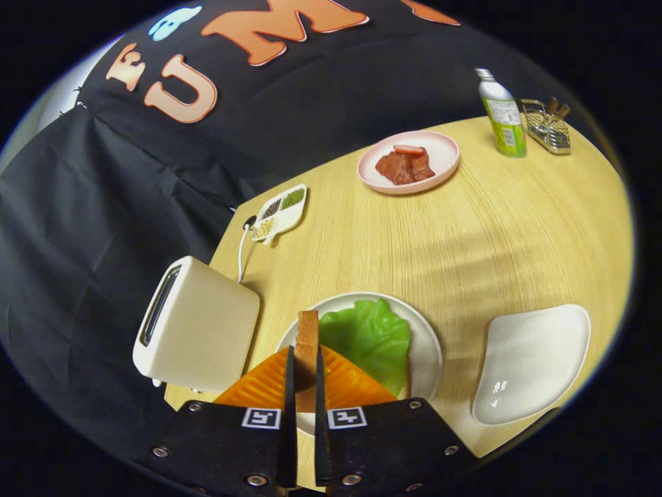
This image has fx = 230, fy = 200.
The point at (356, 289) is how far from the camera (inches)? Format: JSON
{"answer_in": 12.1}
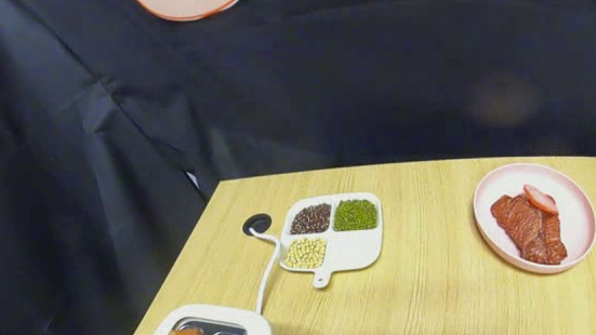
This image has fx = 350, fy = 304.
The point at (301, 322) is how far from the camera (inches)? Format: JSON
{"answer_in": 17.2}
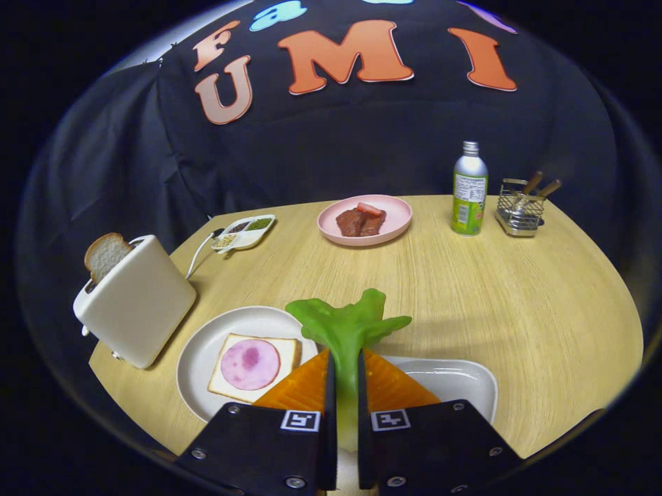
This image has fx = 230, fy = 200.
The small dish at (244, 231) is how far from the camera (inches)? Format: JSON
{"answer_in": 22.7}
